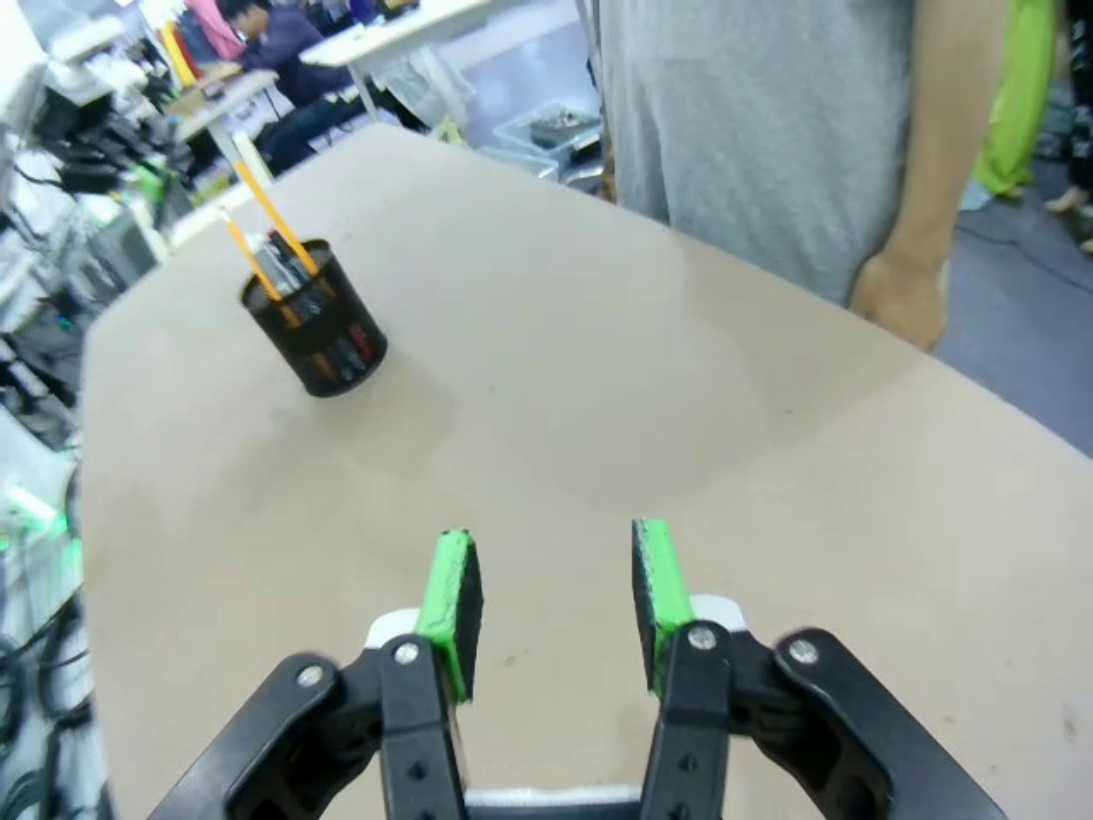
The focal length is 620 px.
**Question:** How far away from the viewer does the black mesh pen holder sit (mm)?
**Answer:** 436

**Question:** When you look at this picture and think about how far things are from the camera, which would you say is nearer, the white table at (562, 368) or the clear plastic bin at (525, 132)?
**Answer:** white table

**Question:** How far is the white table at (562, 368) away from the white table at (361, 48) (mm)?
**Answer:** 1548

